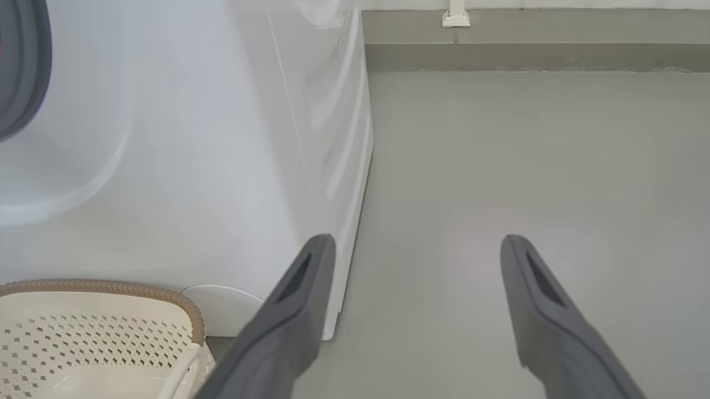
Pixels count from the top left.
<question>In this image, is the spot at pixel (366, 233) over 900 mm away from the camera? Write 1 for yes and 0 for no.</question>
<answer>0</answer>
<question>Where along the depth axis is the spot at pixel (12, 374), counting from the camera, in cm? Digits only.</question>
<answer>50</answer>
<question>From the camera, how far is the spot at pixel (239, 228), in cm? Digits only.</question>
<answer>39</answer>
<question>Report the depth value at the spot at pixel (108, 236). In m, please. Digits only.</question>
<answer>0.42</answer>
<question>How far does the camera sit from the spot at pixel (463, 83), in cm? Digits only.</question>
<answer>103</answer>
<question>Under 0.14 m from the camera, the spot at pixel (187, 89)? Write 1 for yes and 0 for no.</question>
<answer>0</answer>
